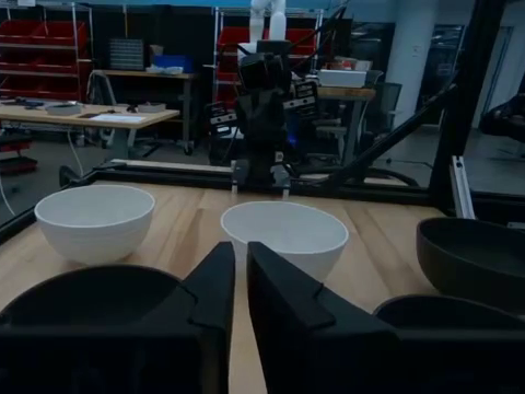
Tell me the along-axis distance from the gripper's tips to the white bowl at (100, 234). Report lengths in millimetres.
262 millimetres or so.
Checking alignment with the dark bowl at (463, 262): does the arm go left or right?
Right for the dark bowl at (463, 262).
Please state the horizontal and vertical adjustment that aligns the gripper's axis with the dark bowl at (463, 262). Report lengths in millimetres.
It's 246 millimetres right and 128 millimetres down in the gripper's frame.
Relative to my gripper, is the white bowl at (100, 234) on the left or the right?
Left, judging by the image.
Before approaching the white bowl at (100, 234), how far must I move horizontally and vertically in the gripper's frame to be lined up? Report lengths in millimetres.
Shift 138 millimetres left and 116 millimetres down.
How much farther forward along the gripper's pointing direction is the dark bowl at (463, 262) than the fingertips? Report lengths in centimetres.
Roughly 22.2 centimetres ahead of the tips.
